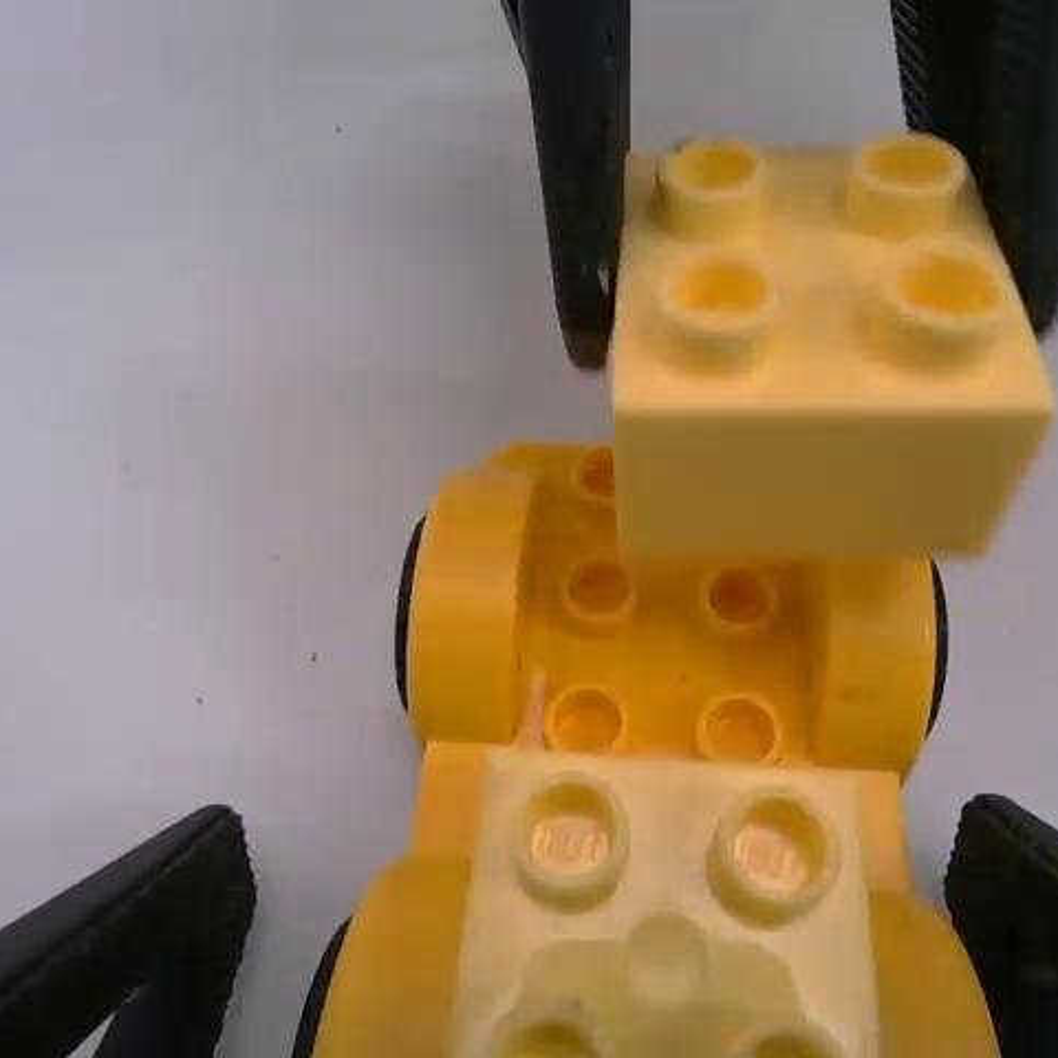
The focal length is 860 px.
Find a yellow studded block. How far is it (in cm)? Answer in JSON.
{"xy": [832, 386], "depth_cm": 6.3}
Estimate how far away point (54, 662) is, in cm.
12.1
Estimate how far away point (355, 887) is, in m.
0.105
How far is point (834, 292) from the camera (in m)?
0.069
